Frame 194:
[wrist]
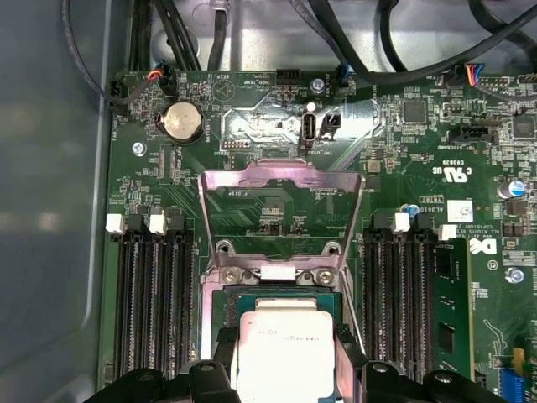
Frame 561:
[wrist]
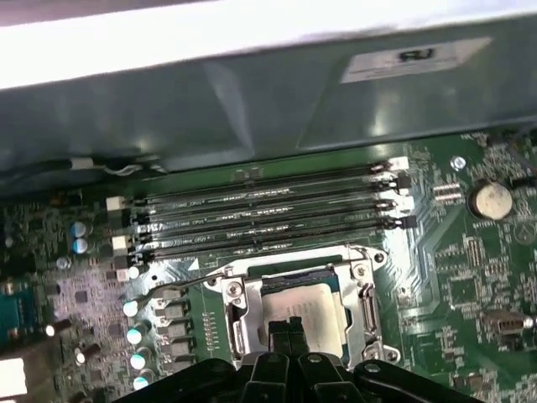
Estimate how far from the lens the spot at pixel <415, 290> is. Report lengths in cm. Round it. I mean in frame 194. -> I'd estimate 16cm.
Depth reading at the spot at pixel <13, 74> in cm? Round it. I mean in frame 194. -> Depth: 11cm.
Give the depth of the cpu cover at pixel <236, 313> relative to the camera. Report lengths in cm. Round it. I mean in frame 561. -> I'd say 18cm.
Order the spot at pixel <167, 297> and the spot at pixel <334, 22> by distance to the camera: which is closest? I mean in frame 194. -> The spot at pixel <334, 22> is closer.
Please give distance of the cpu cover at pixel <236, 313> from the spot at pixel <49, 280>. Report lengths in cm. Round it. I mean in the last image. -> The distance is about 11cm.
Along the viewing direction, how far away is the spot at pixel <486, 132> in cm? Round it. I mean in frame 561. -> That's 19cm.
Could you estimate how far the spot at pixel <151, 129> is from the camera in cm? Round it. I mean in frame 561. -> I'd say 11cm.
